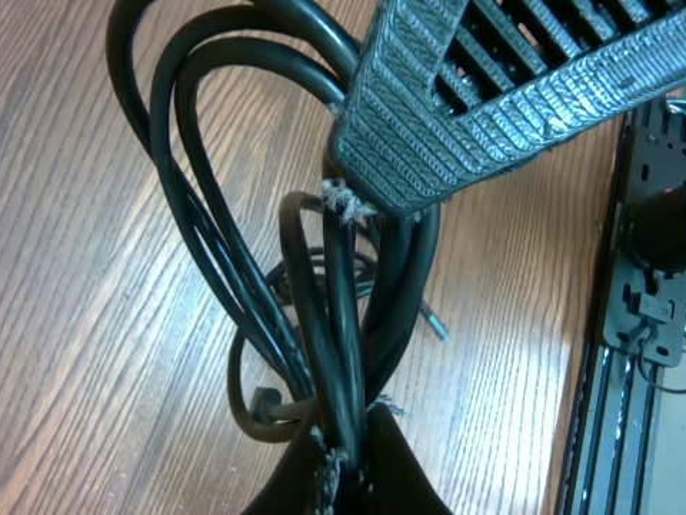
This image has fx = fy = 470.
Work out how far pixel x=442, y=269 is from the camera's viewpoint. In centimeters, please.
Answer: 36.9 cm
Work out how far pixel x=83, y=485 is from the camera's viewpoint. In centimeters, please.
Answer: 29.9 cm
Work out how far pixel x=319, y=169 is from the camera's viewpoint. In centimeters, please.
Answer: 37.2 cm
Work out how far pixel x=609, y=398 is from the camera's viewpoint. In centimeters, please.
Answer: 34.4 cm
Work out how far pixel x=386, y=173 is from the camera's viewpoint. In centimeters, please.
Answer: 6.7 cm
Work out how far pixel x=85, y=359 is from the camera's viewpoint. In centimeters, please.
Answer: 31.6 cm
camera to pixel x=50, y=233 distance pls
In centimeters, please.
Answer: 33.1 cm
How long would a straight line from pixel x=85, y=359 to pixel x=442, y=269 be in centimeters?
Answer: 26.4 cm
